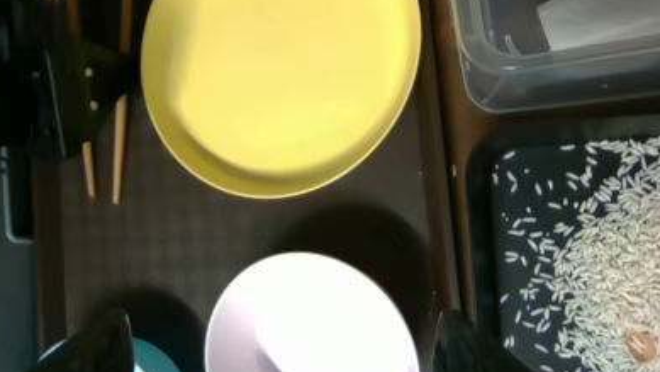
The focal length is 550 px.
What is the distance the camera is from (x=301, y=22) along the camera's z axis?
0.343m

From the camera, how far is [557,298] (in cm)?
30.1

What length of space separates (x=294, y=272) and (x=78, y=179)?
19.5 centimetres

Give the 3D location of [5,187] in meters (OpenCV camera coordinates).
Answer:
(-0.236, 0.002, 0.380)

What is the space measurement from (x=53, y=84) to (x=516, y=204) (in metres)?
0.256

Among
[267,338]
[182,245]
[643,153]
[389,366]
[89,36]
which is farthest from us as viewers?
[89,36]

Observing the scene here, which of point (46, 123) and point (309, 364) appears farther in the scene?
point (309, 364)

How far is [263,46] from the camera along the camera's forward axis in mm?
351

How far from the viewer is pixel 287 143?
345 millimetres

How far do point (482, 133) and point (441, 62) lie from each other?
0.152 feet

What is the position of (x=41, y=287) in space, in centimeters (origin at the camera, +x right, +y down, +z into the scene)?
(-21.6, 7.7, 39.7)

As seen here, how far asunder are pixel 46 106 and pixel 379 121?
187 millimetres

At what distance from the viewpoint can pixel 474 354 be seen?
0.081 m

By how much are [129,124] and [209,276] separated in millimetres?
124

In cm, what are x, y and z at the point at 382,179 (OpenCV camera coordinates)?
(3.0, -0.4, 32.9)

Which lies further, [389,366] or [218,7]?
[218,7]

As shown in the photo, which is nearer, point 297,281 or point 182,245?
point 297,281

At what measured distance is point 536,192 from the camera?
0.305 metres

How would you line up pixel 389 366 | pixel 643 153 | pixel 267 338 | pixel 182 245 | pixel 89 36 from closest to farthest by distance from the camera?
1. pixel 643 153
2. pixel 389 366
3. pixel 267 338
4. pixel 182 245
5. pixel 89 36

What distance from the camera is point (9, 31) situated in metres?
0.271

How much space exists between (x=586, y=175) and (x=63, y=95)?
279 millimetres

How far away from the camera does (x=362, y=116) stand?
0.329 m

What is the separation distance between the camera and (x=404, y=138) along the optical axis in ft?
1.068
